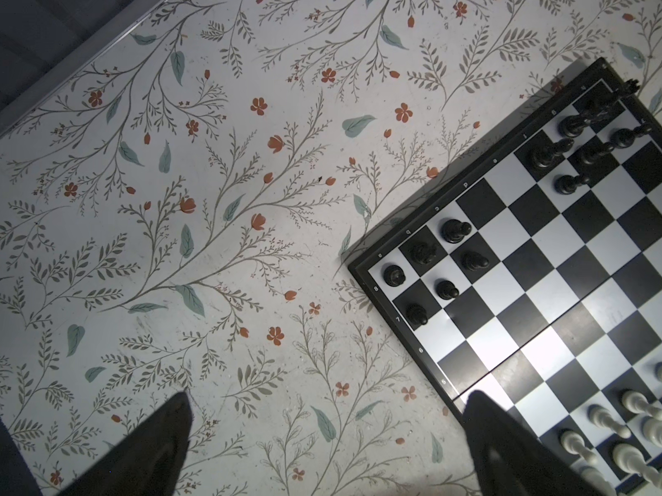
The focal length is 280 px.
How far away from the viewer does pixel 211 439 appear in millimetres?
269

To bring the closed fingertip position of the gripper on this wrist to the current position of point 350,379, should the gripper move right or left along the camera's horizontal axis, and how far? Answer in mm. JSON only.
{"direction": "right", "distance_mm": 21}

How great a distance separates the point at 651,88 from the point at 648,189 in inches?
3.65

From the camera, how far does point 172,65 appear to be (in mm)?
283

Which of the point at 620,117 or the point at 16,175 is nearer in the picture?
the point at 620,117

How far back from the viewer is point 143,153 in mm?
282

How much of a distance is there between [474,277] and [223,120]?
0.905 feet

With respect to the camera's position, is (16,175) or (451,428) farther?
(16,175)

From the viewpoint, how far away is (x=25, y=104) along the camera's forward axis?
300mm

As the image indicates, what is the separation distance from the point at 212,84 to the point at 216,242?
0.150 meters

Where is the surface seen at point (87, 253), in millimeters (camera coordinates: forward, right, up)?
(283, -250, -6)

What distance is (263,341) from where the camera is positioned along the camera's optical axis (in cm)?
26.9

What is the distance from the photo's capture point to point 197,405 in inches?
10.68

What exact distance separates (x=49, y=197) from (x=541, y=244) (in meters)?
0.480

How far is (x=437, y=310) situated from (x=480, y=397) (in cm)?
16.3

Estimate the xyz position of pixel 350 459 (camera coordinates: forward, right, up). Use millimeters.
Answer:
(260, 18, -185)

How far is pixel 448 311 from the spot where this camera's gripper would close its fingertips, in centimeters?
18.4

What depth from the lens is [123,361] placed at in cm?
27.7

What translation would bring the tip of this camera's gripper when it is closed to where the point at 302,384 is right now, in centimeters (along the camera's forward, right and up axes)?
(17.1, -2.5, -7.1)

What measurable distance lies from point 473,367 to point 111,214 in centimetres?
37.4

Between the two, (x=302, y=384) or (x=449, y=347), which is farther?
(x=302, y=384)

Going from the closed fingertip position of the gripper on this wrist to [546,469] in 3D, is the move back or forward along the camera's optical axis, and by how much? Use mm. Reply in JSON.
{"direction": "back", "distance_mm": 31}

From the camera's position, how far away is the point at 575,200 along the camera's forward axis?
0.242 m

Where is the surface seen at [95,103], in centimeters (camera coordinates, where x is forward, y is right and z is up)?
(28.6, -24.5, 14.0)

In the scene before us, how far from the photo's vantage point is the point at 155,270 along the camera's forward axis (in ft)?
0.912
